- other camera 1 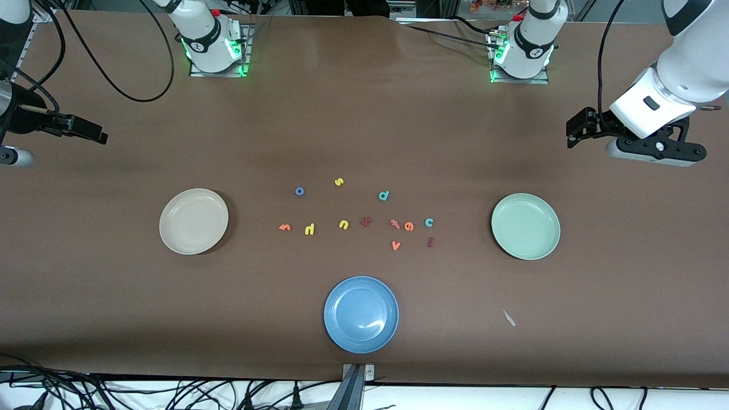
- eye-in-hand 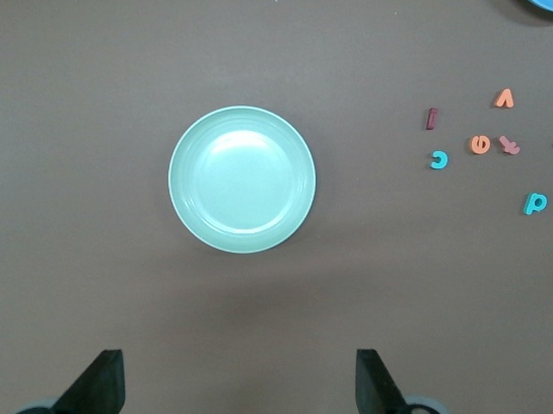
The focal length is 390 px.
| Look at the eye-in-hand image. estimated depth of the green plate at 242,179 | 55 cm. |
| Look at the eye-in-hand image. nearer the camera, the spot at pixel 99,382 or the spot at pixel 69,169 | The spot at pixel 99,382. |
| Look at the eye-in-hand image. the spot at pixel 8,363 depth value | 58 cm. |
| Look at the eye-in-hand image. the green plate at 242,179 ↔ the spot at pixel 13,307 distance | 39 cm. |
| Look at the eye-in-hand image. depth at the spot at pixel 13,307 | 57 cm. |
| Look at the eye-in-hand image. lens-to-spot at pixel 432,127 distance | 55 cm. |
